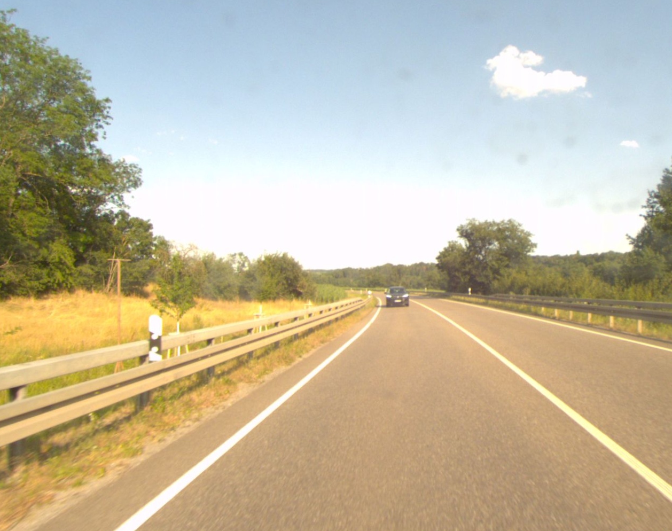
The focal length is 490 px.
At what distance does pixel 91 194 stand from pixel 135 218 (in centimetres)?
441

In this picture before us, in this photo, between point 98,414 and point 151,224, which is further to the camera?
point 151,224

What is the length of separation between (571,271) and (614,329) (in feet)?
65.9

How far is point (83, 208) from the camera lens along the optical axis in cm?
5556

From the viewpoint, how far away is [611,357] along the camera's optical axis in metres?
9.56

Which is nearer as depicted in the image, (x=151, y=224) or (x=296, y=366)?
(x=296, y=366)

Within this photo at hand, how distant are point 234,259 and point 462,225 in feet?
110

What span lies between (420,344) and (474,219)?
141 ft

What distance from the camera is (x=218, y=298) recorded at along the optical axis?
61.6 m

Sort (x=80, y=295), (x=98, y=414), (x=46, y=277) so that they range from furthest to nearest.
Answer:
(x=80, y=295), (x=46, y=277), (x=98, y=414)

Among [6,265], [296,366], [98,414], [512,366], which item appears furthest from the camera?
[6,265]

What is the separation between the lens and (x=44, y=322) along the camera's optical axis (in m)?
32.8

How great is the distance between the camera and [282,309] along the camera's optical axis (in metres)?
55.0

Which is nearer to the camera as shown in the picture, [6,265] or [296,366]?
[296,366]

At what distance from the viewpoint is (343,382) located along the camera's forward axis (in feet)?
28.7

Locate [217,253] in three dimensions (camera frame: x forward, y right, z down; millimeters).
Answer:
(64781, -14151, -1326)

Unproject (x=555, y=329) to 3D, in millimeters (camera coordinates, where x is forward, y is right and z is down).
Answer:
(16094, 7867, 2258)

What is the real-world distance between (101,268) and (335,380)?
5052cm

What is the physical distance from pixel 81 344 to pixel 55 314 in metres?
13.4

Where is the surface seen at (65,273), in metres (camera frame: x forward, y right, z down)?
(45.77, -22.26, 0.88)

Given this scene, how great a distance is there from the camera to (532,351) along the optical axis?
36.4 ft

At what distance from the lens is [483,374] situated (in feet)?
28.4

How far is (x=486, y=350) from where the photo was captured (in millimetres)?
11717
